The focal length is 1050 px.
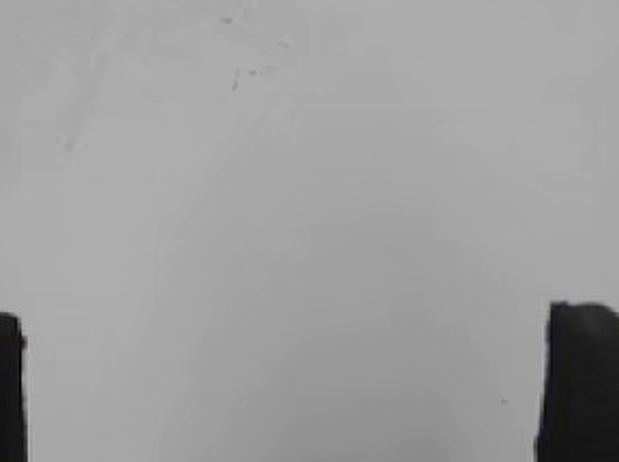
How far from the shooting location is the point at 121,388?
38.0cm

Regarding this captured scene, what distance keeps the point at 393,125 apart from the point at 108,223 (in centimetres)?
13.0

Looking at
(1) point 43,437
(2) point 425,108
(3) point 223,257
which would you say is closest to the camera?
(1) point 43,437

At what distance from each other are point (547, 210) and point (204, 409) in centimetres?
16.5

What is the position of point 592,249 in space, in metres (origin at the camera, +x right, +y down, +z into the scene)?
(0.115, 0.007, 0.430)

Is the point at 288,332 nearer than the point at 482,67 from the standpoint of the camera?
Yes

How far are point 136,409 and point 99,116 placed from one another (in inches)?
5.29

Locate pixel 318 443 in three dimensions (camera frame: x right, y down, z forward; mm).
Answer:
(3, 75, 375)

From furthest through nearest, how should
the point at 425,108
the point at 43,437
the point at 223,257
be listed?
the point at 425,108
the point at 223,257
the point at 43,437

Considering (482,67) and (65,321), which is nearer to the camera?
(65,321)

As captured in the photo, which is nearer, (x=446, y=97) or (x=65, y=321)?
(x=65, y=321)

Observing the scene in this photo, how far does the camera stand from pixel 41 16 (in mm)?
473

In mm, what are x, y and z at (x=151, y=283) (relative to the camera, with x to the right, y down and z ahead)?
(-61, 20, 403)

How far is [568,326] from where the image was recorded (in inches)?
4.48

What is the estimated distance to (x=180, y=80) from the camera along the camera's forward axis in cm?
45.9

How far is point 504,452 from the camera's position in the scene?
379 mm

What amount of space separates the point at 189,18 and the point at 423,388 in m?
0.204

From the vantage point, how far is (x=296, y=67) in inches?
18.47

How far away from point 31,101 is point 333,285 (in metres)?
0.153

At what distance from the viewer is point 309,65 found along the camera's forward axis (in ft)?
1.544

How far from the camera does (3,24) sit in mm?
469

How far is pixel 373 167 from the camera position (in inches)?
17.42

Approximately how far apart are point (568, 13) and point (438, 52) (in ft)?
0.237
